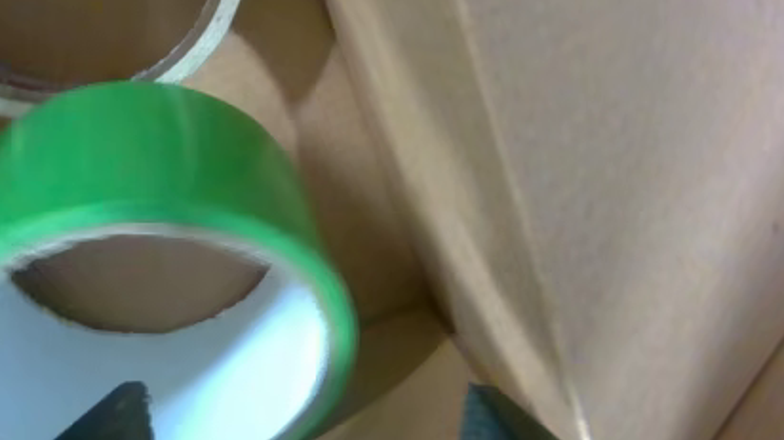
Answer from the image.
Is the pixel column number of the green tape roll at pixel <132, 159> lower than that of the image's centre column?
yes

To drag the green tape roll at pixel <132, 159> toward the middle of the image, which side of it do you hold, left or right?
right

